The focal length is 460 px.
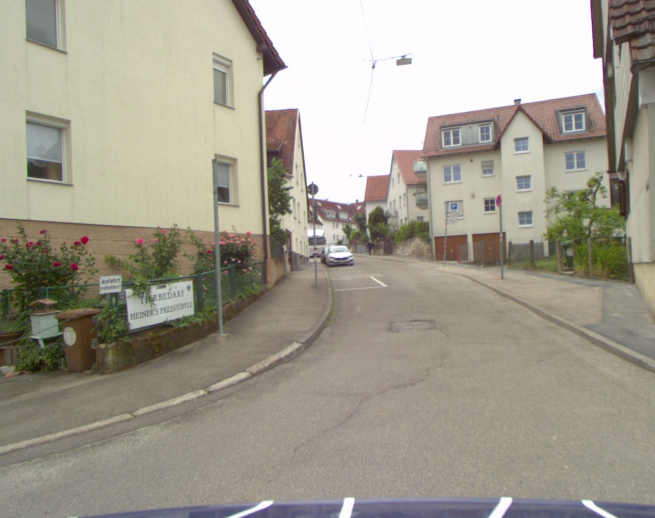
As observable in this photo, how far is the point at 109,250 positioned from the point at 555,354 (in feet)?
32.2

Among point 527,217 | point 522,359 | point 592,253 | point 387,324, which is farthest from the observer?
point 527,217

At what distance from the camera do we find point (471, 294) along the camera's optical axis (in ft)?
44.0

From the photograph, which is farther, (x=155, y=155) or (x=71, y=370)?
(x=155, y=155)

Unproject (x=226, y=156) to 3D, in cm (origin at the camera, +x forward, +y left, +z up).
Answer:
(1412, 296, 305)

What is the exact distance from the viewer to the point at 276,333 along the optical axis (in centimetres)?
909

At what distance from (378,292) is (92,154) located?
893 centimetres

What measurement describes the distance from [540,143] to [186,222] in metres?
27.9

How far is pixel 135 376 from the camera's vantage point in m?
6.81

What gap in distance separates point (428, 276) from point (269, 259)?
26.9ft

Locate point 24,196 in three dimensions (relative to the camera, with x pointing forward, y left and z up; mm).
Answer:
(9947, 6217, 1263)

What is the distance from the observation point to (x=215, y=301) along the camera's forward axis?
31.3 ft

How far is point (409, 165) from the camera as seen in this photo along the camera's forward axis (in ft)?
178

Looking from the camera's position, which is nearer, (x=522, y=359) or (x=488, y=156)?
(x=522, y=359)

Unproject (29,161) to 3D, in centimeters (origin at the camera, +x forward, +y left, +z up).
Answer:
(1041, 639, 209)

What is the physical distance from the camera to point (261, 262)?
45.0ft

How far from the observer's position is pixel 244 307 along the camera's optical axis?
11.0 meters

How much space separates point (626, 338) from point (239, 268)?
793cm

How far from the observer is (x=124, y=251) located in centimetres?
1157

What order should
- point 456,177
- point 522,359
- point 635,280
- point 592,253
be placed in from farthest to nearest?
point 456,177
point 592,253
point 635,280
point 522,359

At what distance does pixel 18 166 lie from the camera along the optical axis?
9906 millimetres

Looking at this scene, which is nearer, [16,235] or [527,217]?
[16,235]

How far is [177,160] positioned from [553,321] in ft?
33.0
